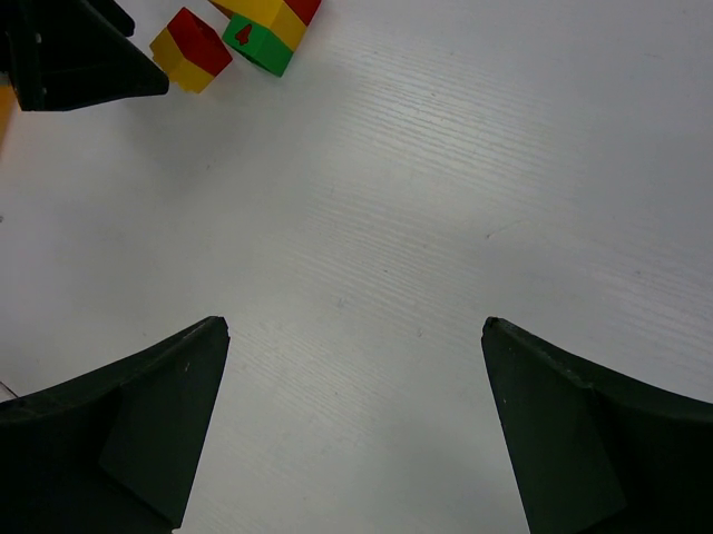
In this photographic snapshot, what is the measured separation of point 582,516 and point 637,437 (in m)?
0.028

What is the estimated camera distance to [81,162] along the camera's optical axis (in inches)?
14.65

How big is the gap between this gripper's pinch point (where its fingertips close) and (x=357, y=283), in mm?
124

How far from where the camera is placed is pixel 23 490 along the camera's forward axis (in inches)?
2.39

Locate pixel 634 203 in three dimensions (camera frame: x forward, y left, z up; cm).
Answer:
(21.8, -14.2, 3.1)

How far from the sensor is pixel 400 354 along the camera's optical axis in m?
0.261

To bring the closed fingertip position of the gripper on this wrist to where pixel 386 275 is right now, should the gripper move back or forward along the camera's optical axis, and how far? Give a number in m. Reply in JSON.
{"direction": "forward", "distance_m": 0.117}

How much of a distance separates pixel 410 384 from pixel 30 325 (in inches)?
13.81

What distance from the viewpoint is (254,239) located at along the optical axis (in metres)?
0.302

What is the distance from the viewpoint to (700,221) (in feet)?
0.682

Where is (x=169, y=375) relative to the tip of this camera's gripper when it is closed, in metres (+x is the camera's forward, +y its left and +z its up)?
(-0.044, 0.044, -0.006)

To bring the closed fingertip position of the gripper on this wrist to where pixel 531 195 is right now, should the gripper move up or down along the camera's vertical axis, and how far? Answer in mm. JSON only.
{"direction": "up", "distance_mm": 59}

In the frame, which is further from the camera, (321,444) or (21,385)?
(21,385)

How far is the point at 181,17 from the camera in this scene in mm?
294

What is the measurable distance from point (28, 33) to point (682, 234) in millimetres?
332

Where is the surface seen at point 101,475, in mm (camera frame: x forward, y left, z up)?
(78, 45, -38)

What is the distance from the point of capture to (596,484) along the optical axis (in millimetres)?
78

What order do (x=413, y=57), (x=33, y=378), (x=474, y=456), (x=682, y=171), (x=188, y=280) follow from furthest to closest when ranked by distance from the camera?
(x=33, y=378)
(x=188, y=280)
(x=413, y=57)
(x=474, y=456)
(x=682, y=171)

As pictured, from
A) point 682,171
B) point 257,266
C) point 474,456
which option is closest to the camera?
point 682,171

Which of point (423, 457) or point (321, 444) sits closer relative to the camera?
point (423, 457)

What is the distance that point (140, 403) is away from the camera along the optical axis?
92mm

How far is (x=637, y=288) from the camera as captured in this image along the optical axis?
0.216m

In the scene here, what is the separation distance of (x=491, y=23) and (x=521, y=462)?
23.4 cm

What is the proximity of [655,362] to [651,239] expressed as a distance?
0.198ft

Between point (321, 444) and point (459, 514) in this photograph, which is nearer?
point (459, 514)

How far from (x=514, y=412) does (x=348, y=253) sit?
0.558 feet

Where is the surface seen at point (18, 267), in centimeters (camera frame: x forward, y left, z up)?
(40.0, 30.8, -0.2)
